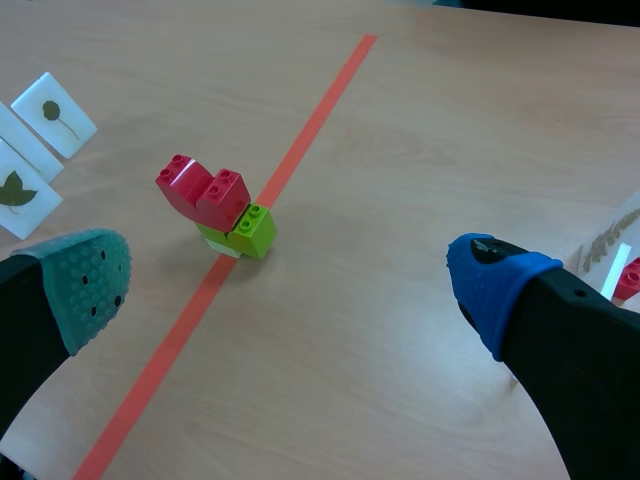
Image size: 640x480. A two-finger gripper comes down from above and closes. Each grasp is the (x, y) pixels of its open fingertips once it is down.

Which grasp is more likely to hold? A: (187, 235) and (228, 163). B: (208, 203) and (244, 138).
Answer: A

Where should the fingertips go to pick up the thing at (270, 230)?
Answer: [[171, 218], [251, 179]]

